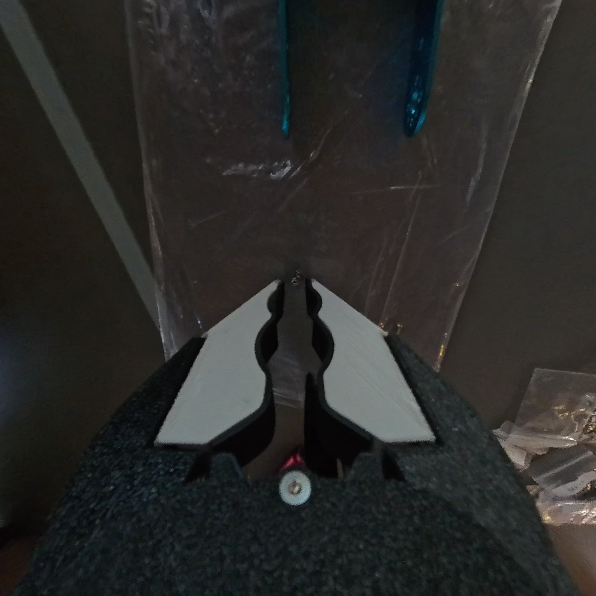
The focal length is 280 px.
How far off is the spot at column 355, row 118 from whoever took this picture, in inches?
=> It's roughly 5.2 in from the lens.
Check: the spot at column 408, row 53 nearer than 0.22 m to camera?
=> Yes.
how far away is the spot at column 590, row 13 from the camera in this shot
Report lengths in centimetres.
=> About 11.7 cm from the camera.
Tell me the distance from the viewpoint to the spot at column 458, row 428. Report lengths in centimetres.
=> Around 6.4 cm.
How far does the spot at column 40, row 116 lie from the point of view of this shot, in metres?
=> Close to 0.137 m.
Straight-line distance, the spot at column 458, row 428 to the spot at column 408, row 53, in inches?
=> Close to 5.8 in.
